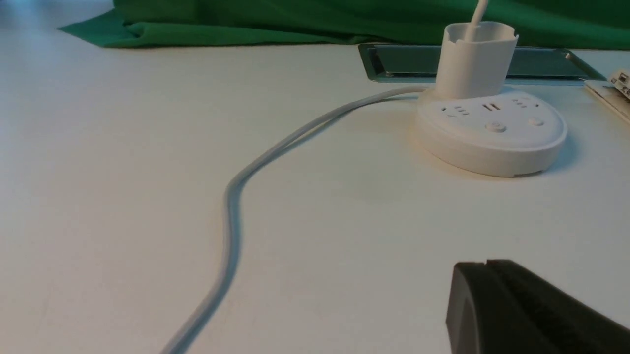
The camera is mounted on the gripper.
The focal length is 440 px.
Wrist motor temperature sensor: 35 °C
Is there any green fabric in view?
Yes, there is green fabric along the back.

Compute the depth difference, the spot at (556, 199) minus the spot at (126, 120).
around -78 millimetres

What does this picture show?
A pale tabletop holds a round white device with a grey cable and an upright white cup-like piece, with a dark green tray-like object and green cloth behind it and a dark gripper part at the lower right.

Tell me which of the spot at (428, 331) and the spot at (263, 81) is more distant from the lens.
the spot at (263, 81)

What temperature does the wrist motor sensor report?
35 °C

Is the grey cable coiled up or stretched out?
The grey cable is stretched out across the table in a loose curve.

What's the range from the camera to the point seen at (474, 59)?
around 405 millimetres

